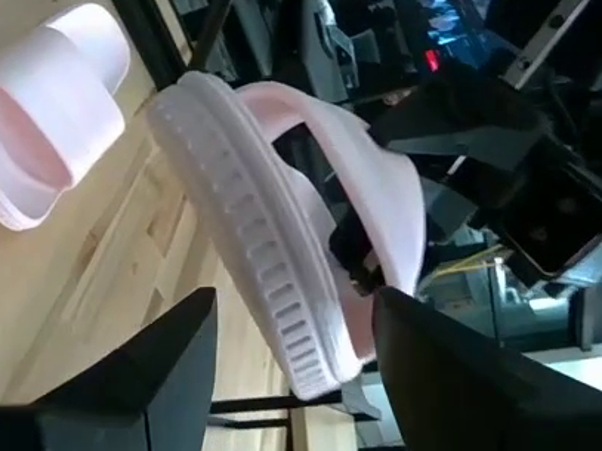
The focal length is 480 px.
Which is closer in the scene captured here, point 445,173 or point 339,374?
point 339,374

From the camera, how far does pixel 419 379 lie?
0.276ft

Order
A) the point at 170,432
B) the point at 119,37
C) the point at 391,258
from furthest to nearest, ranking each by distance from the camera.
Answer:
the point at 119,37 > the point at 391,258 > the point at 170,432

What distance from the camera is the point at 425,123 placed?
0.685ft

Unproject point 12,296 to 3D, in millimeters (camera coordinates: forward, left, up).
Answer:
(306, 195, -48)

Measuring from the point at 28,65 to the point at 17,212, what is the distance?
0.098 metres

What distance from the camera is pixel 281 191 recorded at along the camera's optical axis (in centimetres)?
12.5

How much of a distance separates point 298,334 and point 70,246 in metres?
0.301

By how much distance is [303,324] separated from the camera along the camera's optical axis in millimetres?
135

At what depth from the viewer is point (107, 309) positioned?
40.2 cm

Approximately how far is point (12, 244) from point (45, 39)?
0.146m

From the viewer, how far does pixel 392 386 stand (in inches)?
3.75

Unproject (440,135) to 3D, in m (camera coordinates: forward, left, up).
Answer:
(0.207, -0.058, 0.038)

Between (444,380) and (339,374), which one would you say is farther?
(339,374)

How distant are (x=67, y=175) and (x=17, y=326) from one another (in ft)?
0.359

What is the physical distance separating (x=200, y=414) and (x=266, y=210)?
56 millimetres

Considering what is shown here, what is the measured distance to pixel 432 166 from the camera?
23.8 cm

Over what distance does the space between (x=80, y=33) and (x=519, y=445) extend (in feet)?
1.461

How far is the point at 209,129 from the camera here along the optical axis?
0.409 feet

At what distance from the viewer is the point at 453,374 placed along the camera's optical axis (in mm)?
74

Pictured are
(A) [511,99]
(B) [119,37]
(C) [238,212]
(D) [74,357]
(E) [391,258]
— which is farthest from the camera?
(B) [119,37]

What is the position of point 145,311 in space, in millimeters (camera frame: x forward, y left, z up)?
(460, 153, -85)

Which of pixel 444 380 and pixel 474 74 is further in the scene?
pixel 474 74
